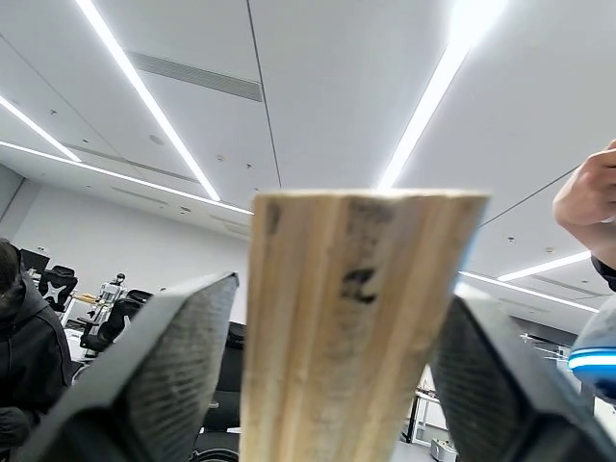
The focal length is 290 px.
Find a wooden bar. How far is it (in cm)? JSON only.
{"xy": [353, 269], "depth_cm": 6.1}
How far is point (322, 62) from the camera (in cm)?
182.3
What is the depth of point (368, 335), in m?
0.068
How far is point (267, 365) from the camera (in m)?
0.081
